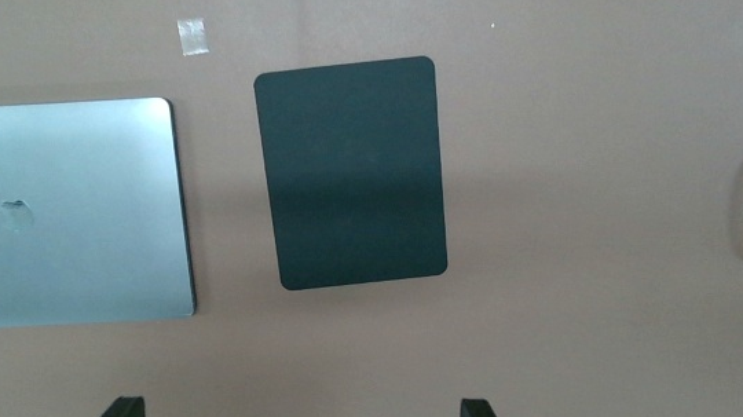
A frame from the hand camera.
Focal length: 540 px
Input: In a 1x2 grid whose cells are indexed by increasing x, which cell contains the silver laptop, column 1 or column 0?
Output: column 0
Input: Going to the silver laptop and then back again, does the gripper move leftward first, in the camera's view?
Output: yes
